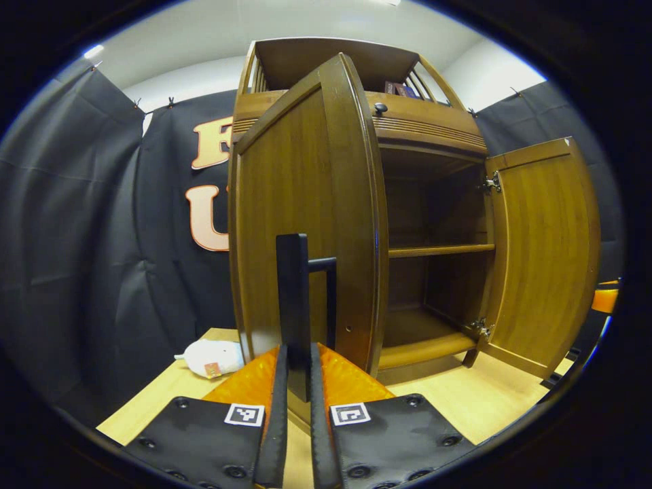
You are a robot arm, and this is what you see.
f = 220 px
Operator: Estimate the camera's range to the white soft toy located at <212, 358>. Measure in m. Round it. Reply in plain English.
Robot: In this image, the depth of the white soft toy located at <212, 358> is roughly 0.41m.
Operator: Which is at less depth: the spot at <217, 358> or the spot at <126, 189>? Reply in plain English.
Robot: Of the spot at <126, 189> and the spot at <217, 358>, the one nearer the lens is the spot at <217, 358>.
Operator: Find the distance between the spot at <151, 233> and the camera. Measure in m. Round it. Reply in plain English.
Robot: Relative to the camera, the spot at <151, 233> sits at a depth of 0.73m.
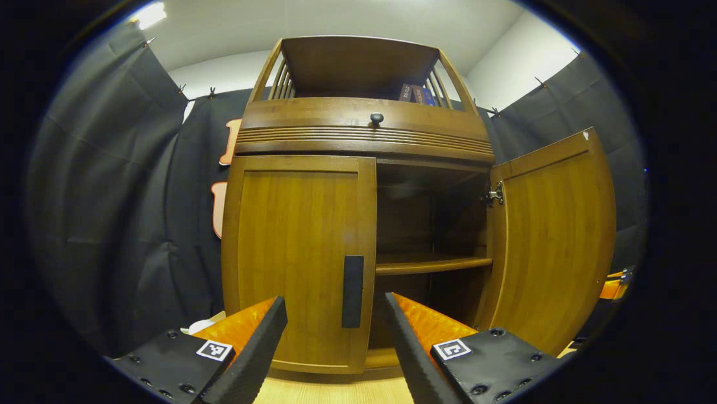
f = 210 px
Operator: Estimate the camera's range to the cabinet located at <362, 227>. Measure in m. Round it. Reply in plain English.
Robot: In this image, the depth of the cabinet located at <362, 227> is roughly 0.36m.
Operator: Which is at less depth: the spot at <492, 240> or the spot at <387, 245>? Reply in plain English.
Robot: Of the spot at <387, 245> and the spot at <492, 240>, the one nearer the lens is the spot at <492, 240>.
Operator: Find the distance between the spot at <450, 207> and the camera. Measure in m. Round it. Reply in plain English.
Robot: Relative to the camera, the spot at <450, 207> sits at a depth of 0.62m.
